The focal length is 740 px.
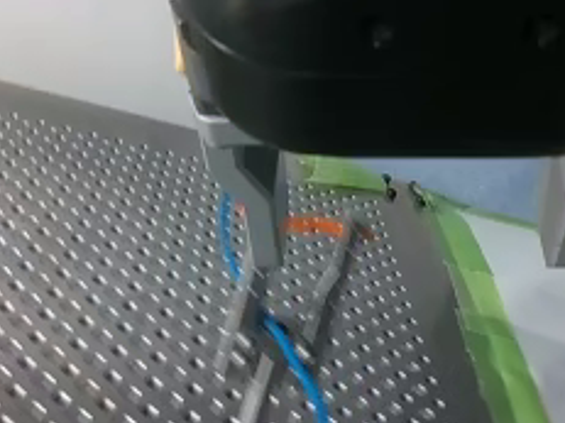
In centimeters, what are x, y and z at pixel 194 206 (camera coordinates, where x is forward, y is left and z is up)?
(55.8, 6.4, 0.4)

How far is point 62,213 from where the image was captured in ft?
1.641

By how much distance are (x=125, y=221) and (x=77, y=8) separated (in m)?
0.661

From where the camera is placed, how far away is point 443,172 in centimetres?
76.4

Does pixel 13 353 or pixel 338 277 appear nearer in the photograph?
pixel 13 353

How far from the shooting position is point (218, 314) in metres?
0.451

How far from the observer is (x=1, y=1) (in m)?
1.074

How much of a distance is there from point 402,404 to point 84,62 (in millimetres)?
847

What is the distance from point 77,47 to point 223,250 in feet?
2.272

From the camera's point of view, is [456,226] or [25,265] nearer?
[25,265]

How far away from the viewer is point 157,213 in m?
0.533

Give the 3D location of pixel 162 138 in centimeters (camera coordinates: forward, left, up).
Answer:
(65.3, 10.2, 6.3)

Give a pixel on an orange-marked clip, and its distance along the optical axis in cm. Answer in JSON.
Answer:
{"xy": [316, 228], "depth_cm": 57.8}

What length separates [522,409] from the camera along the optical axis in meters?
0.439

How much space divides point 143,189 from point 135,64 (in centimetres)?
60.0

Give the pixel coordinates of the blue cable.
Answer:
(292,350)

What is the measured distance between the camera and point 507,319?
0.533 meters

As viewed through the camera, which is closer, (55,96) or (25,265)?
(25,265)

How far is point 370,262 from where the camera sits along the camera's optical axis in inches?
21.77
